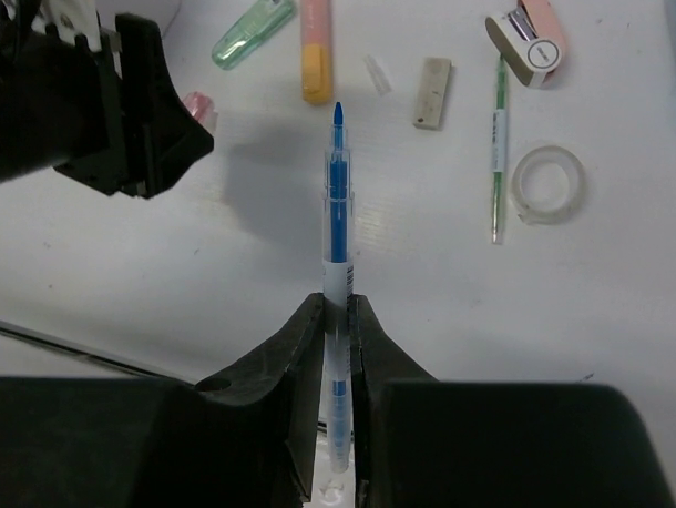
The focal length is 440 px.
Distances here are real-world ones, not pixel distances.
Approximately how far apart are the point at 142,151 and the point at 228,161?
0.133 metres

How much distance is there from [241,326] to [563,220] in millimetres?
271

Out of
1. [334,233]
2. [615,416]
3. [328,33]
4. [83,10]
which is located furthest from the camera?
[328,33]

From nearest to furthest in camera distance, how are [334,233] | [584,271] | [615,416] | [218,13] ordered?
1. [615,416]
2. [334,233]
3. [584,271]
4. [218,13]

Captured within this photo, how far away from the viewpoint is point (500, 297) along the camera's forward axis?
32.2cm

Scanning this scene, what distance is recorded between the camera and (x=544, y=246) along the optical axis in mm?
316

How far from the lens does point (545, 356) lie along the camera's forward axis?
0.313 m

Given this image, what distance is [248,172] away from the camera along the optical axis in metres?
0.380

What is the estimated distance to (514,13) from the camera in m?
0.310

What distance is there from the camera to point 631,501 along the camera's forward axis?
1.13 inches

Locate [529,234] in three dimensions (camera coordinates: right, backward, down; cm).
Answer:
(14.3, -31.9, -1.4)

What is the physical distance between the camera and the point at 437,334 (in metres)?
0.333

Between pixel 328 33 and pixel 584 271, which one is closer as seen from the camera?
pixel 584 271

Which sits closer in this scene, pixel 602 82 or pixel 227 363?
pixel 602 82

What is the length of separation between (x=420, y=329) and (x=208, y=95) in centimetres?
27.6

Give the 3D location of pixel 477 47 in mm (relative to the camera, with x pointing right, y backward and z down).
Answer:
(110, -335, -163)

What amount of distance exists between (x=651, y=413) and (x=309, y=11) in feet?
1.315

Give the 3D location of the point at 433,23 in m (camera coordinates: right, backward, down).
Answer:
(0.077, -0.344, -0.186)

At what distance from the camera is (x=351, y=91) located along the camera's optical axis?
0.359 metres

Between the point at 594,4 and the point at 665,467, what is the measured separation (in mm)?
336

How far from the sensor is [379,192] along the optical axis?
349mm

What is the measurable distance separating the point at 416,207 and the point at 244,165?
0.505 ft
